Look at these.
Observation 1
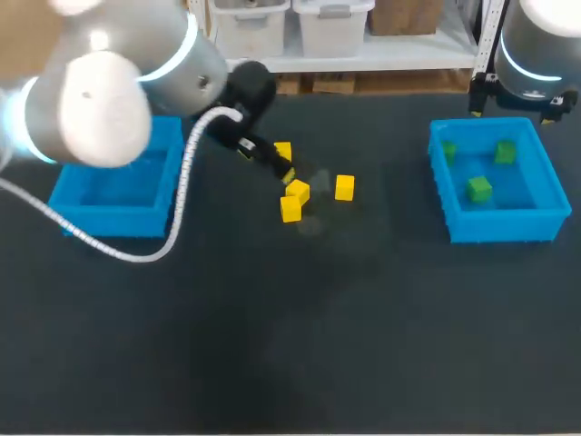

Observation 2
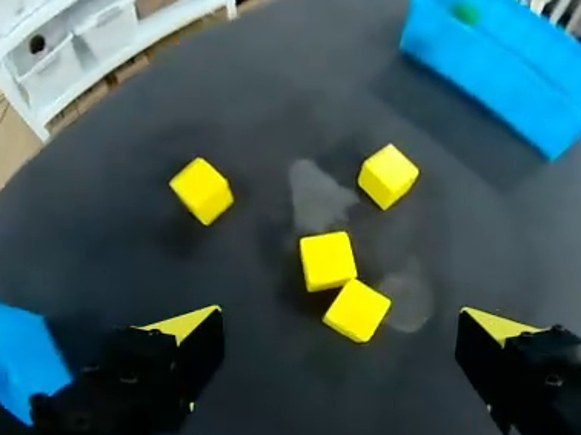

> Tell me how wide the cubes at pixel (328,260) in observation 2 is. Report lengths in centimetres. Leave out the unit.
3.3
